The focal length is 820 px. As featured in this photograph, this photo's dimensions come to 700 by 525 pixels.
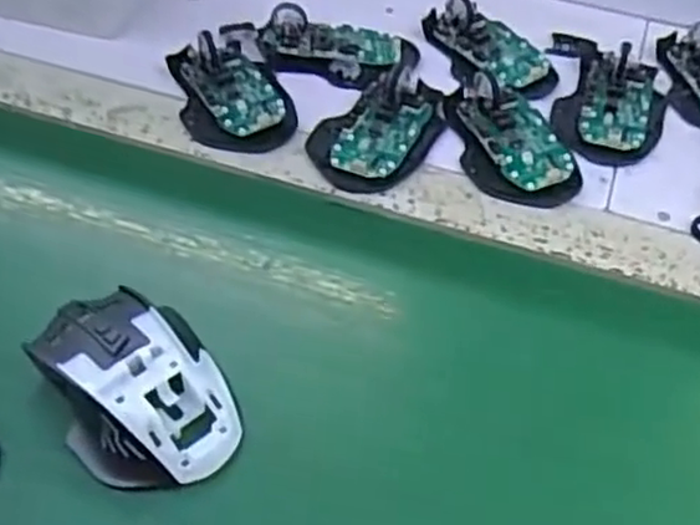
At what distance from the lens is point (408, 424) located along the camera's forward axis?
424mm

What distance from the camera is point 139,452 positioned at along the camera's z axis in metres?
0.362

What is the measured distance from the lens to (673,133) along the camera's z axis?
0.562 m

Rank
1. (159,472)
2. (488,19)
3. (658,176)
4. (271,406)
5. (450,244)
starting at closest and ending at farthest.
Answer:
1. (159,472)
2. (271,406)
3. (450,244)
4. (658,176)
5. (488,19)

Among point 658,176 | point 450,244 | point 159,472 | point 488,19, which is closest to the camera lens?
point 159,472

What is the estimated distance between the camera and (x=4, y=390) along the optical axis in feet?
1.269

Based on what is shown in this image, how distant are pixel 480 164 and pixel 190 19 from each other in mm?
258

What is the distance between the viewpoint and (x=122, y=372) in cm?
37.3

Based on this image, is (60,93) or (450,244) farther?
(60,93)

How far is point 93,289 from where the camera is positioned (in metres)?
0.433

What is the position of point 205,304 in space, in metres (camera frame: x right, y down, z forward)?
(-0.075, 0.022, 0.431)

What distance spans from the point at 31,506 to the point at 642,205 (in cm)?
38.5

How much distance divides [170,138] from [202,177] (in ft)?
0.148

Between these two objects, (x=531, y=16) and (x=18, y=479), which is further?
(x=531, y=16)

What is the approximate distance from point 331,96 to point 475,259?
17.3 cm

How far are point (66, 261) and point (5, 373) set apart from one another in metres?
0.078

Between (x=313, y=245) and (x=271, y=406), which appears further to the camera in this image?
(x=313, y=245)

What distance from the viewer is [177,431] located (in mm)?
381

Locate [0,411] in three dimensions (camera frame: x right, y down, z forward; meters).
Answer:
(-0.162, 0.069, 0.383)

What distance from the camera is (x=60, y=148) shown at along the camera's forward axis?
524mm

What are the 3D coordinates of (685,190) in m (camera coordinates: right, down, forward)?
(0.216, -0.046, 0.521)

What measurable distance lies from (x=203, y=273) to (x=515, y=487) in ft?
0.674

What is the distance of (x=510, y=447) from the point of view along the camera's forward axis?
44.0 cm
